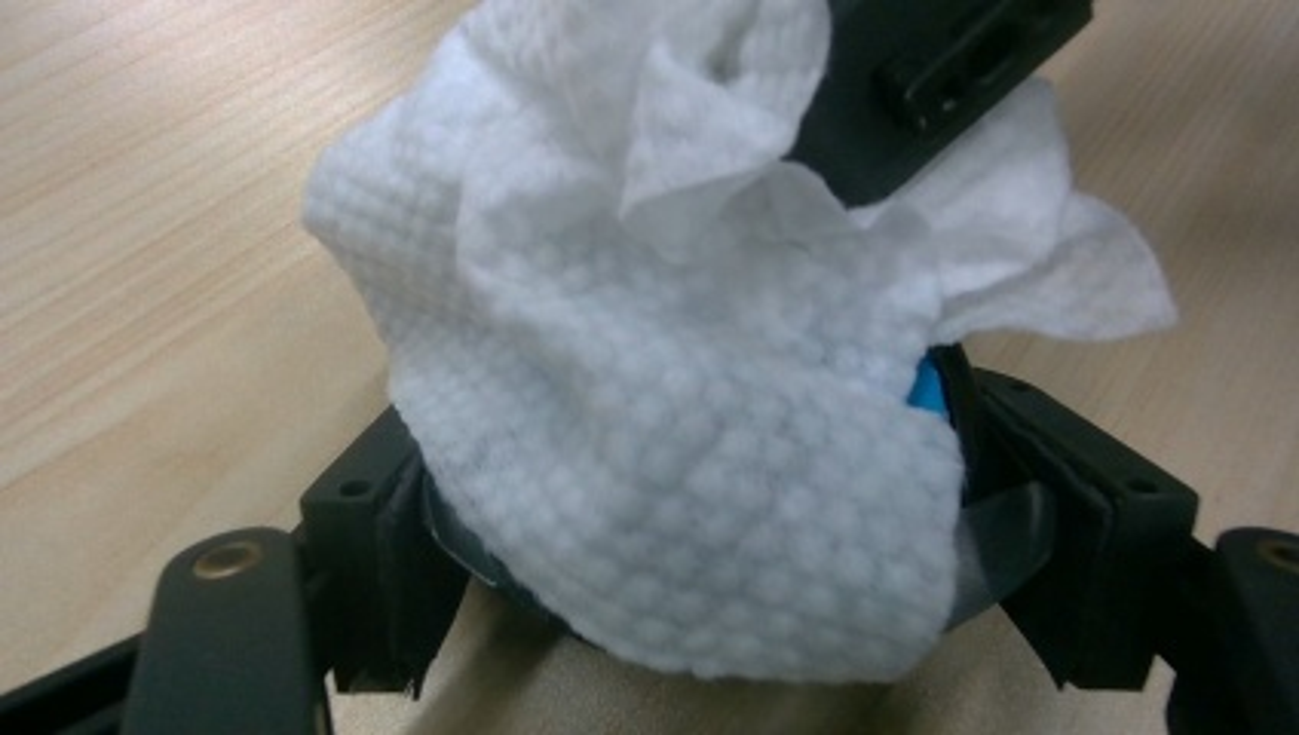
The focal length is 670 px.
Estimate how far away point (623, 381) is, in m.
0.061
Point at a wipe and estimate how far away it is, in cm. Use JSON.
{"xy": [660, 326], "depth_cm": 6.5}
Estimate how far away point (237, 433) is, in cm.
11.1
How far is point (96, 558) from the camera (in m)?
0.100
